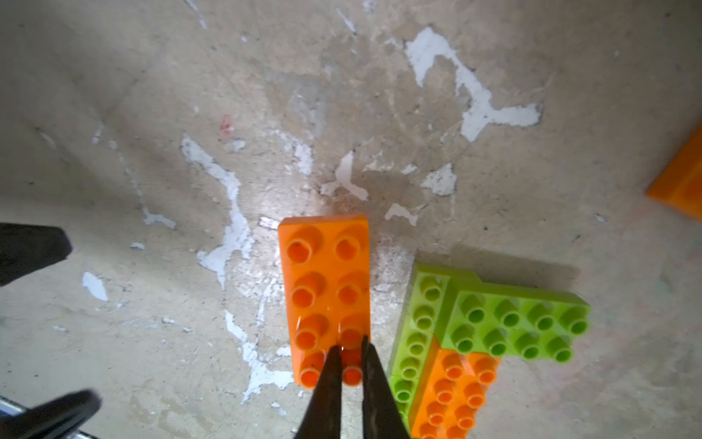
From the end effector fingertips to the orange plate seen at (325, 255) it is 4.1 centimetres.
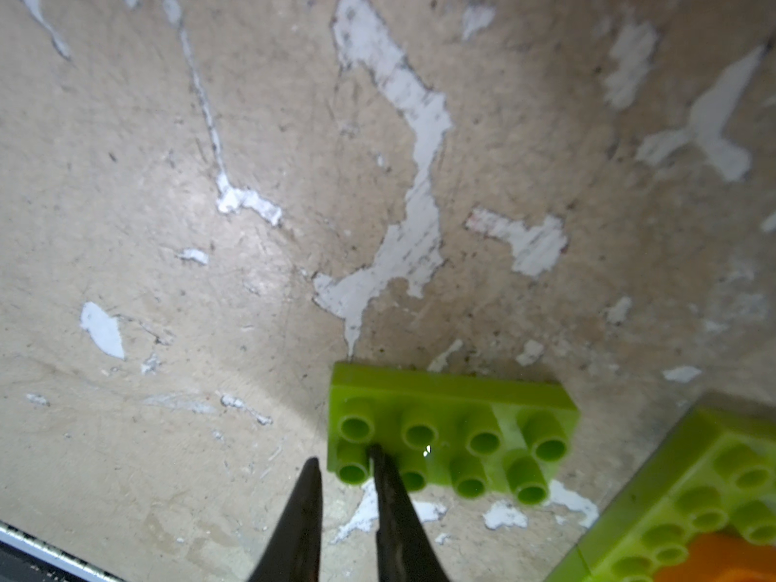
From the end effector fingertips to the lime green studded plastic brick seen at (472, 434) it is 3.8 centimetres.
